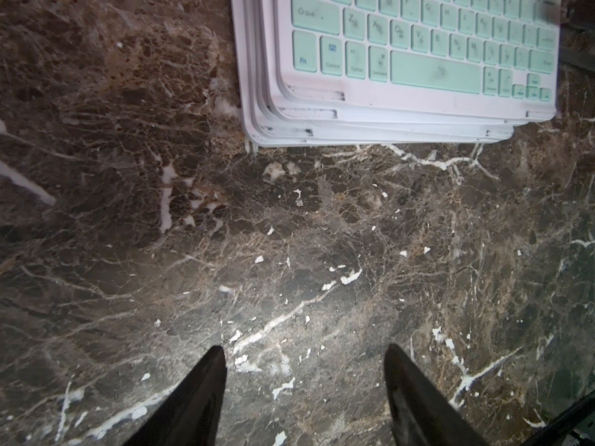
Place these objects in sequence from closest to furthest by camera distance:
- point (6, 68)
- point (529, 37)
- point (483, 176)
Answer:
point (6, 68) < point (529, 37) < point (483, 176)

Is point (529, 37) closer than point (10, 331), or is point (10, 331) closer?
point (10, 331)

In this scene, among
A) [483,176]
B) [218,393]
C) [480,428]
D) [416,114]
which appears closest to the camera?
[218,393]

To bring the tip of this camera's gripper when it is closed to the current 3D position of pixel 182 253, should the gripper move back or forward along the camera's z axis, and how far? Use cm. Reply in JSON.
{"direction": "forward", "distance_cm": 6.7}

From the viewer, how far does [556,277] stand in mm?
329

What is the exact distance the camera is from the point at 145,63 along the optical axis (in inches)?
5.87

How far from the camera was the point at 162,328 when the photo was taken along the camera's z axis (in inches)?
6.39

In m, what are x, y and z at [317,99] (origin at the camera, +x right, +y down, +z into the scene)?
(0.012, -0.067, 0.142)

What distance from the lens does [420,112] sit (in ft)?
0.577

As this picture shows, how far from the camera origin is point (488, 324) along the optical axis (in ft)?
0.926

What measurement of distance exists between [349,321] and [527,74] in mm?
246

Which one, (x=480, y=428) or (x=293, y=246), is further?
(x=480, y=428)

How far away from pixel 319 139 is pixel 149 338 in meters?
0.165

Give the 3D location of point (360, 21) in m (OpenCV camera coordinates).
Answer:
(0.038, -0.113, 0.146)

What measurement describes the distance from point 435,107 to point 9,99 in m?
0.254

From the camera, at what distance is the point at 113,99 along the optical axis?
0.477 ft

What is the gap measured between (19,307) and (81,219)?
0.052 meters

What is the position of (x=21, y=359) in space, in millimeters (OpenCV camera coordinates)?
(-148, 69, 139)

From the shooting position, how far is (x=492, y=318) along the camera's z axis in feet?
0.931

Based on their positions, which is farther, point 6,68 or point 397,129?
point 397,129

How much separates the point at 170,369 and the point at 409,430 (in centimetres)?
14.8

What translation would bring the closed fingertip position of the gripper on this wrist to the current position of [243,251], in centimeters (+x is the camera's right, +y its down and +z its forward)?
(-4.0, -3.0, 8.1)

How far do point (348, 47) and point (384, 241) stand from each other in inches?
5.68

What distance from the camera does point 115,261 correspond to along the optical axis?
0.495ft

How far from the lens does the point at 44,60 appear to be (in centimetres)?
13.3

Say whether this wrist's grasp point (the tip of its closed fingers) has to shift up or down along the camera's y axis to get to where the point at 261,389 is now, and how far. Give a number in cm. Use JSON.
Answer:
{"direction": "down", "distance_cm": 6.7}

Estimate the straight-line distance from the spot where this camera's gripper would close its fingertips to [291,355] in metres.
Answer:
0.110
